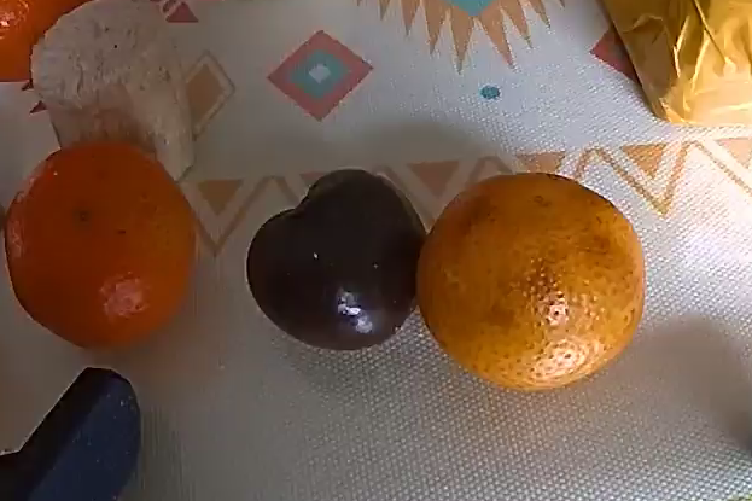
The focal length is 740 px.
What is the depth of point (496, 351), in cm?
9.8
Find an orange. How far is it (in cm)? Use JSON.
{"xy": [529, 269], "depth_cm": 9.7}
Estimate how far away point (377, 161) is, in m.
0.144
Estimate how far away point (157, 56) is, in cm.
12.2
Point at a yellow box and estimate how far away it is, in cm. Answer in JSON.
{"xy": [723, 46], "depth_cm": 12.2}
